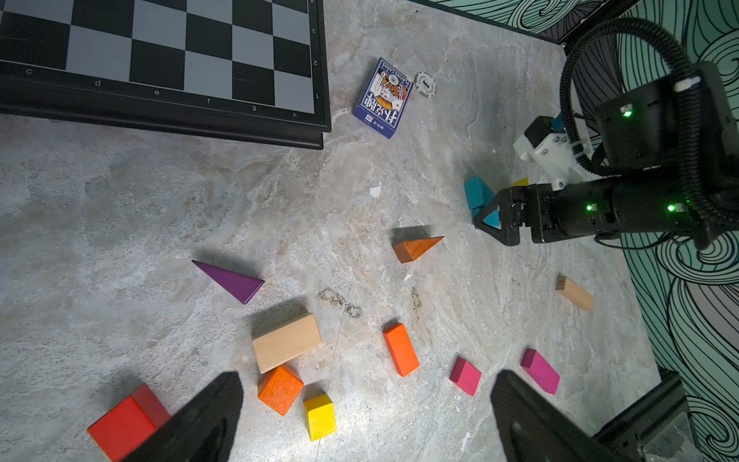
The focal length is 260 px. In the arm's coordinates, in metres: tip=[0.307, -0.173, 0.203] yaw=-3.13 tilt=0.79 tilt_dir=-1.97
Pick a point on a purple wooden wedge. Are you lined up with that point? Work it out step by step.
Purple wooden wedge: pixel (236, 282)
Where the gripper would land if lowered vertically: (299, 334)
Gap right in the image ~ -0.057 m
Gap up in the image ~ 0.044 m
Image right, in the arm's axes = (cos(yaw), sin(yaw)) = (cos(-3.13), sin(-3.13)) = (-1.000, -0.012)
Image up, in the arm's axes = (-sin(yaw), cos(yaw)) = (0.012, -1.000)
Move = gap right * image right + gap up * image up = -0.057 * (-1.000, -0.012) + 0.044 * (0.012, -1.000) = (0.058, -0.043) m
Goal = tip + move = (0.307, -0.173) + (0.058, -0.043) = (0.365, -0.216) m
Length of the move = sqrt(0.058**2 + (-0.043)**2) = 0.072 m
Lined up (within 0.02 m)? 0.072 >= 0.02, so no
